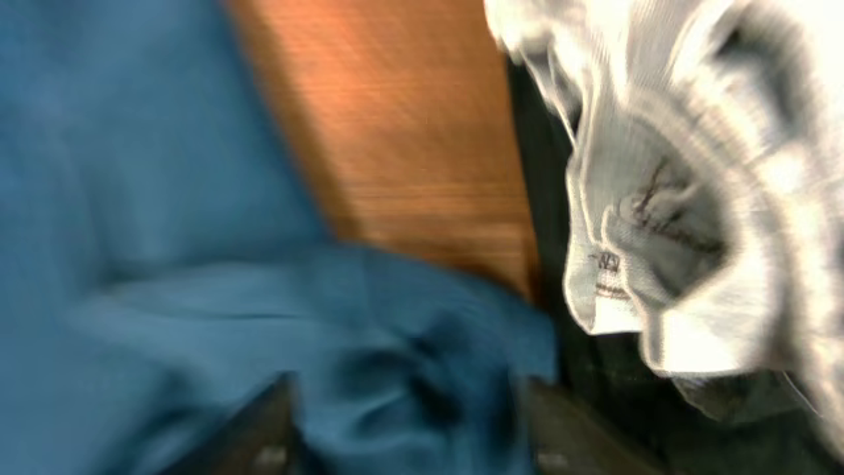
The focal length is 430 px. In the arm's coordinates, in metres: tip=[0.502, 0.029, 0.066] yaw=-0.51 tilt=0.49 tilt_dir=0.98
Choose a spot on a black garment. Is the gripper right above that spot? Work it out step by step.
Black garment: pixel (769, 446)
Spot straight below the gripper: (410, 345)
Gap right in the picture ≈ 0.112 m
Gap up in the picture ≈ -0.028 m
Picture right, in the arm's axes = (cos(yaw), sin(yaw)) = (cos(-0.51), sin(-0.51)) = (0.873, -0.488)
Picture up, in the arm's axes = (-sin(yaw), cos(yaw)) = (0.488, 0.873)
Move = gap right * picture right + gap up * picture up = 0.112 * (0.873, -0.488) + (-0.028) * (0.488, 0.873) = (0.084, -0.079) m
Target = tip + move = (0.502, 0.029) + (0.084, -0.079) = (0.586, -0.050) m
Distance to move = sqrt(0.084^2 + (-0.079)^2) = 0.115 m
Lined up (within 0.02 m)? 0.115 >= 0.02, so no
